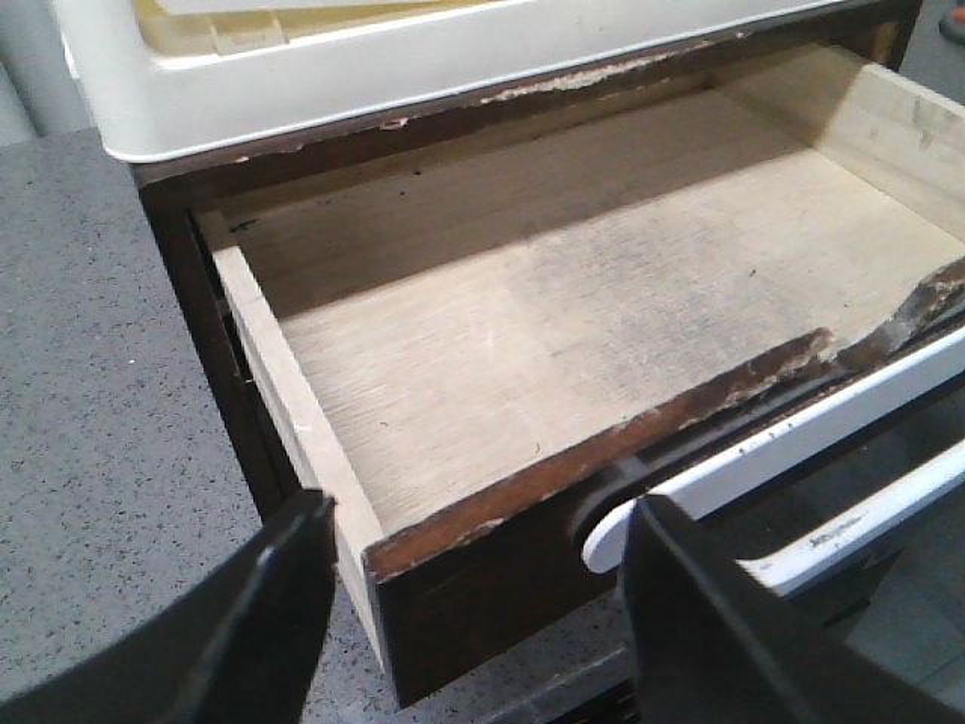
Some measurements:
Input: how much further forward from the gripper tips to the drawer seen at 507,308
A. 0.345m
B. 0.195m
Output: B
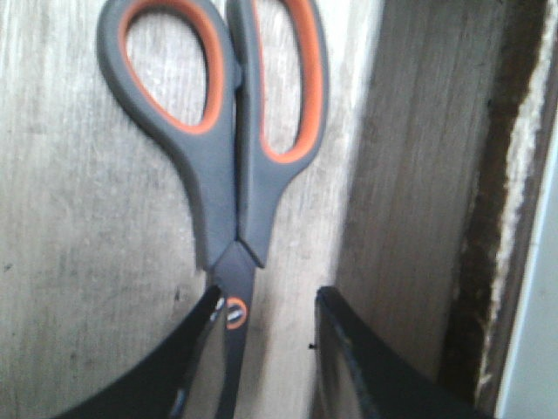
Input: how much further forward from the gripper tips to the scissors seen at 235,178
A. 0.079m
B. 0.050m
Output: B
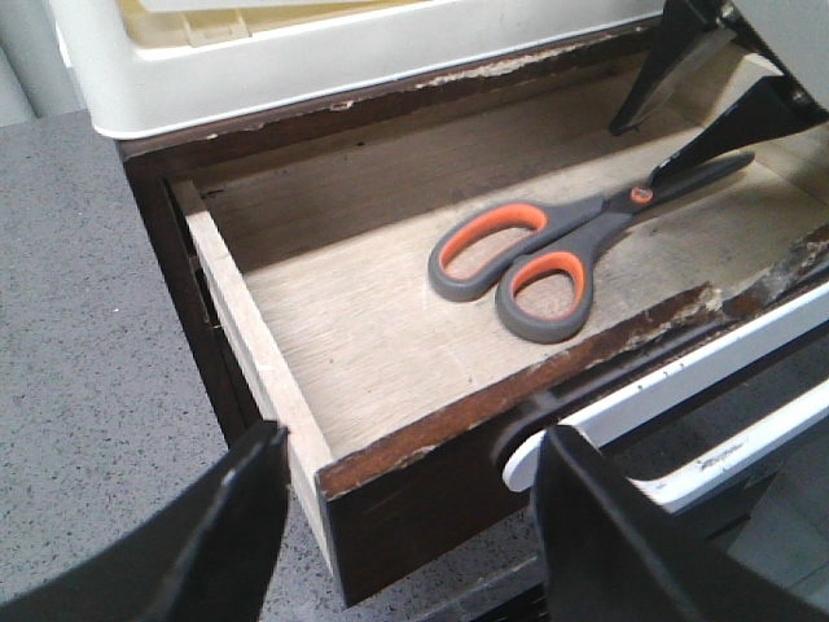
Input: how much further forward from the gripper tips to the drawer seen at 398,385
A. 0.268m
B. 0.132m
Output: B
